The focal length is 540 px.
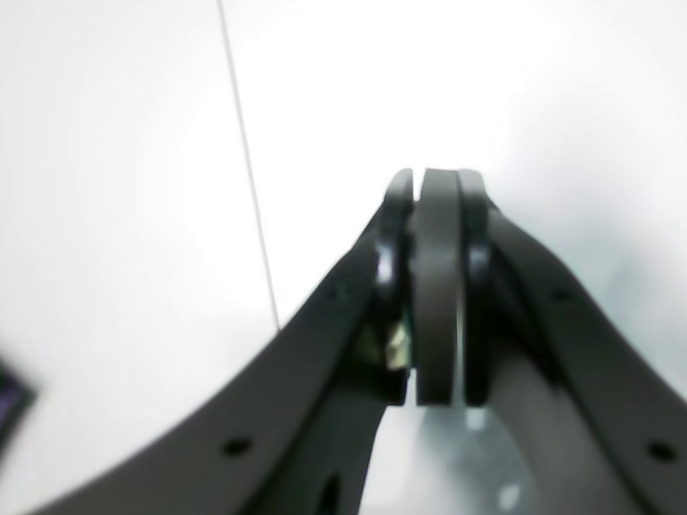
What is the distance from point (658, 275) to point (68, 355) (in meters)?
0.226

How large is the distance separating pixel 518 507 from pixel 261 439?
0.551 feet

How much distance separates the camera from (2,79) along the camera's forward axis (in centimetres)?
23.5

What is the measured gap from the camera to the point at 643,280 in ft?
0.596

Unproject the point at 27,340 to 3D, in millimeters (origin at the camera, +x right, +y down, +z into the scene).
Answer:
(-120, 32, 236)

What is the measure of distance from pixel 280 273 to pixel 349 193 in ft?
0.131

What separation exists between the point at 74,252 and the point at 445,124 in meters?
0.150

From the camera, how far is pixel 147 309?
224 mm

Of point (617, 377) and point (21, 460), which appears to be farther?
point (21, 460)

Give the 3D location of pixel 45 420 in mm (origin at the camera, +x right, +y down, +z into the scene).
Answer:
(-113, 64, 235)

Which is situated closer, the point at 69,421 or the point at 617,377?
the point at 617,377

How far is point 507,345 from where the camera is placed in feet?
0.283

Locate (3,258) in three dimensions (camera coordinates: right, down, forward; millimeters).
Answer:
(-128, 1, 236)

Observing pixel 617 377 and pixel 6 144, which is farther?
pixel 6 144

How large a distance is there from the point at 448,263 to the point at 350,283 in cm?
1.6

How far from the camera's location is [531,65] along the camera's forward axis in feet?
0.620

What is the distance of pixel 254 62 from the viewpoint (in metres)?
0.212

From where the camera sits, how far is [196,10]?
0.217 m

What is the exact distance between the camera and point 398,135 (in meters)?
0.200

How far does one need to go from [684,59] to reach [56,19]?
237mm

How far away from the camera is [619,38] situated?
18.2cm
